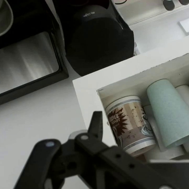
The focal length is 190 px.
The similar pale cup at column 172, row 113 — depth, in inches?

13.8 in

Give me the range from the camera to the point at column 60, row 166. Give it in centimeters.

11.3 cm

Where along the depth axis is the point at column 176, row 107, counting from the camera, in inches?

13.9 in

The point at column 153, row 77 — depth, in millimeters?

377 mm

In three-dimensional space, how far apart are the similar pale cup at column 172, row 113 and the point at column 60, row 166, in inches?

11.4 in

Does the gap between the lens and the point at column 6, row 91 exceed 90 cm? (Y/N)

N

